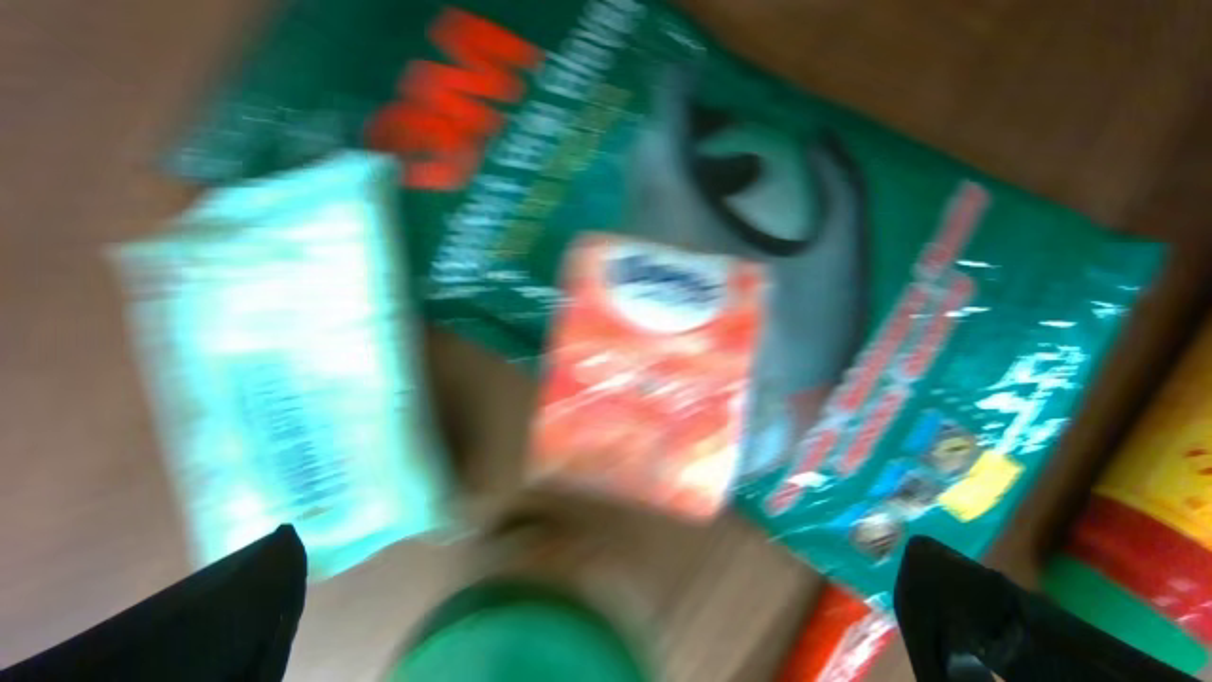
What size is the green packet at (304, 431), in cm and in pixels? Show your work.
Actual span ≈ 12.3 cm
Edge pixels: (249, 182), (336, 572)
Span in pixels = sqrt((336 - 249)^2 + (572 - 182)^2) = 400 px
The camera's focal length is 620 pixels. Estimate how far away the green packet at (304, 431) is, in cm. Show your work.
Distance from the camera = focal length * actual span / span in pixels = 620 * 12.3 / 400 = 19.1 cm
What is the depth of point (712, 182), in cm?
19.4
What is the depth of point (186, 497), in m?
0.21
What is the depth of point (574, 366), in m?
0.19
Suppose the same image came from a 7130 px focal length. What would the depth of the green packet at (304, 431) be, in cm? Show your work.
Distance from the camera = focal length * actual span / span in pixels = 7130 * 12.3 / 400 = 219.2 cm
